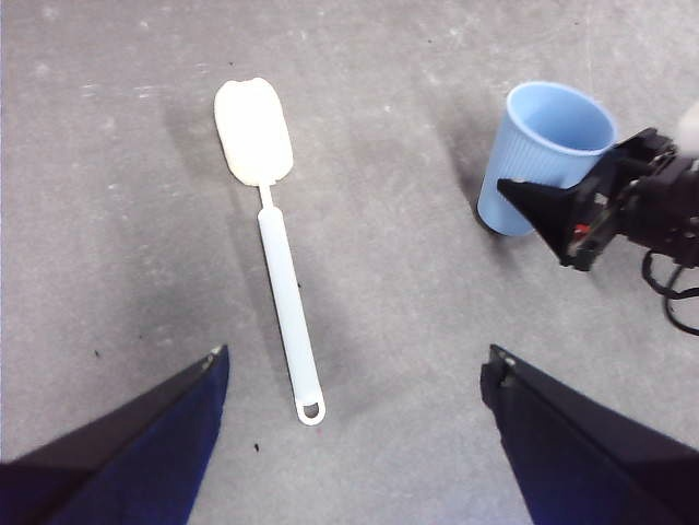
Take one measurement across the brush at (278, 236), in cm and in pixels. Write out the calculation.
Physical size ≈ 27.1 cm
Edges: (240, 81), (324, 417)
Size in pixels = √((324 - 240)² + (417 - 81)²) = 346 px
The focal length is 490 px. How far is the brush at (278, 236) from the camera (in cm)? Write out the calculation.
Depth = focal length · physical size / size in pixels = 490 · 27.1 / 346 = 38.4 cm
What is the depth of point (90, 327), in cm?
34.5
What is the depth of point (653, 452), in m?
0.072
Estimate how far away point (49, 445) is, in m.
0.069
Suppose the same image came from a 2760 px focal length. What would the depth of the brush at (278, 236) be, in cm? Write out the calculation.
Depth = focal length · physical size / size in pixels = 2760 · 27.1 / 346 = 216.2 cm
